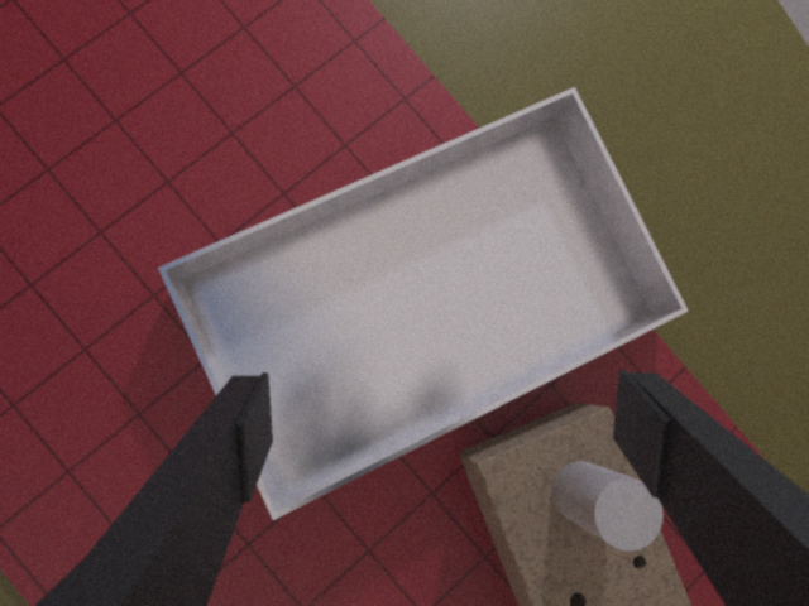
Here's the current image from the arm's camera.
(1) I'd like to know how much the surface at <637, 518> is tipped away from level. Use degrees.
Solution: 0 degrees
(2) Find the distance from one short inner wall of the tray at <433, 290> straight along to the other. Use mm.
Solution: 168 millimetres
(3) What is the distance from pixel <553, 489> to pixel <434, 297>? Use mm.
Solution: 87 millimetres
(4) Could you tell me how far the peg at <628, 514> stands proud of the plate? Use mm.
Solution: 38 millimetres
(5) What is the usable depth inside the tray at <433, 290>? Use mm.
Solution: 24 millimetres
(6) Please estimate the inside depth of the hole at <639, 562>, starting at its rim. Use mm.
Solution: 5 millimetres
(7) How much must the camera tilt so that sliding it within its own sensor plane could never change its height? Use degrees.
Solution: 9 degrees
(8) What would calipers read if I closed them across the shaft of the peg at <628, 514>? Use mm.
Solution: 21 millimetres
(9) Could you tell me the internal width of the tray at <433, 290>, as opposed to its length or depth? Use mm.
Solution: 94 millimetres
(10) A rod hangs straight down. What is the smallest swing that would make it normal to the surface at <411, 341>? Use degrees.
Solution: 0 degrees
